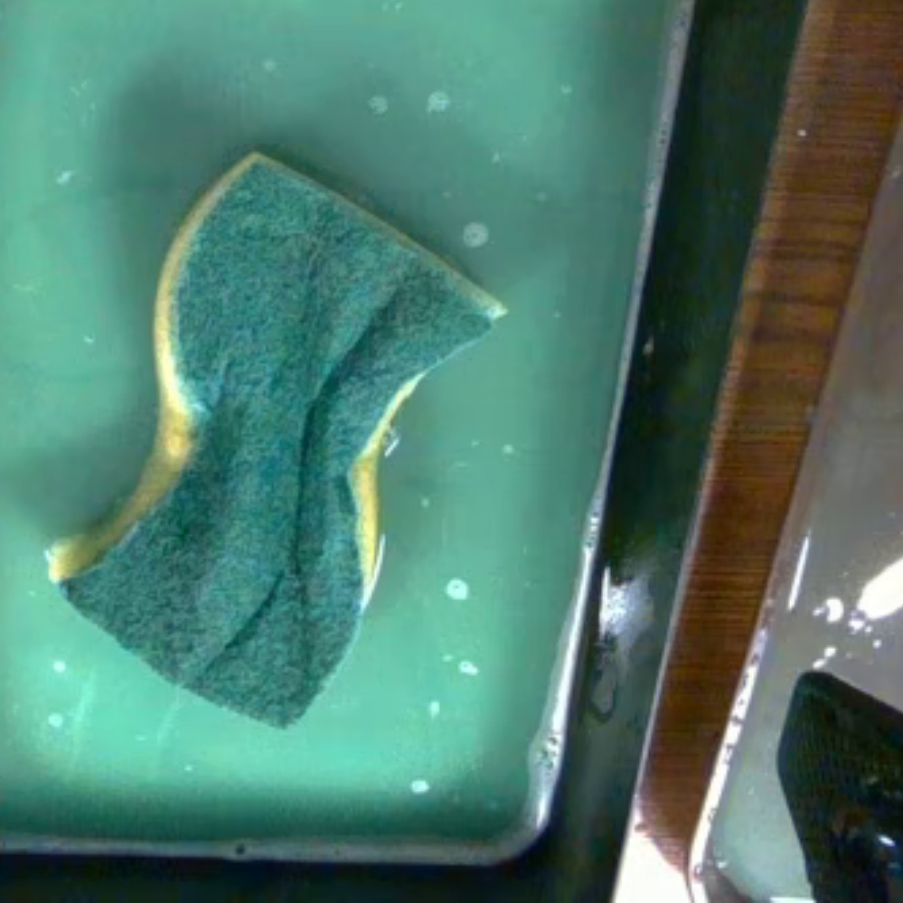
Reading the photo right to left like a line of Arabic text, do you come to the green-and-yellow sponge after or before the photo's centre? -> after
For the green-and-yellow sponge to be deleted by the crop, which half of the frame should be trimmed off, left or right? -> left
